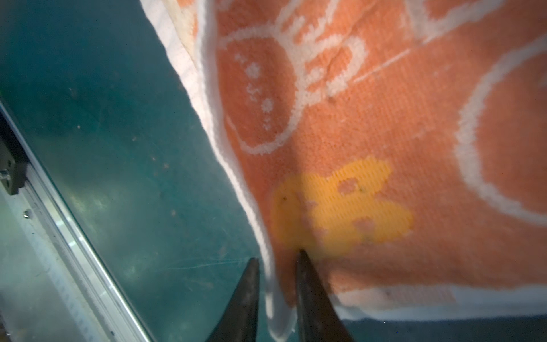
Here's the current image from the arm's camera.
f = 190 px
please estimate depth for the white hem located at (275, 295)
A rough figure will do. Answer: 9 cm.
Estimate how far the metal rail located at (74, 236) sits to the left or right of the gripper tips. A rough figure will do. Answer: Left 21 cm.
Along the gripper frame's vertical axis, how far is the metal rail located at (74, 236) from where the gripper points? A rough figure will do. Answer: Down 7 cm.
